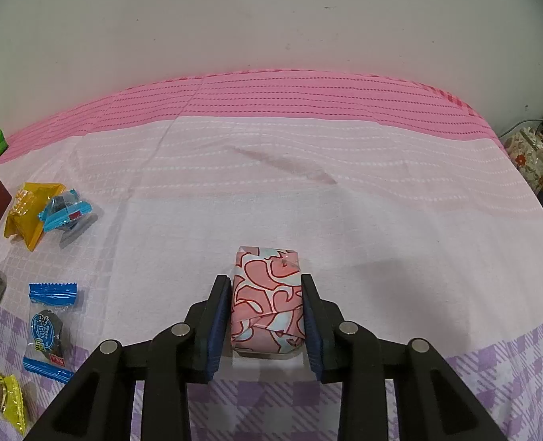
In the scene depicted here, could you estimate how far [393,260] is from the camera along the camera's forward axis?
0.137 meters

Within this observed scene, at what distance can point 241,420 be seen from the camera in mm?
84

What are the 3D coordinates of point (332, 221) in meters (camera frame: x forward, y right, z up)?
(0.158, 0.040, 0.000)

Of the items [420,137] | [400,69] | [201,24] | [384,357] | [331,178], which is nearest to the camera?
[384,357]

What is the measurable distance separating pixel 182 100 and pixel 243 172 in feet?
0.597

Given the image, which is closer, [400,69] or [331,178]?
[331,178]

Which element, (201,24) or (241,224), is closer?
(241,224)

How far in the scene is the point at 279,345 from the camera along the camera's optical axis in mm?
92

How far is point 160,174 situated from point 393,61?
39.6 cm

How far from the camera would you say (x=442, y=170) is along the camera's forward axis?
19.9 cm

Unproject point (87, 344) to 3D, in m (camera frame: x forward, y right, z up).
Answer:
(0.100, -0.106, -0.073)

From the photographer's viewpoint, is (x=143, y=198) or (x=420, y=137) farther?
(x=420, y=137)

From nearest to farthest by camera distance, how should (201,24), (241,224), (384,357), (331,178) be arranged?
1. (384,357)
2. (241,224)
3. (331,178)
4. (201,24)

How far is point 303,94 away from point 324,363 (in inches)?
12.00

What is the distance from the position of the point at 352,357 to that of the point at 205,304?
5.9 cm

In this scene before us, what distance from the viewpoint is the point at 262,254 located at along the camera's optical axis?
0.114 m

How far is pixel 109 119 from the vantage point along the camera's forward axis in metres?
0.274

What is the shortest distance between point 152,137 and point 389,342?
264 mm

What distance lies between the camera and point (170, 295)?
0.125 m

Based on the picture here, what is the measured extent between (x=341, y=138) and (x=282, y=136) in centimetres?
5.8

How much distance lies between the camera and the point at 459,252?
13.8cm

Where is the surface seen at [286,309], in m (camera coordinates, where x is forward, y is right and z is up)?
(0.098, 0.006, -0.037)

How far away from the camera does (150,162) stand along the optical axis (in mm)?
200
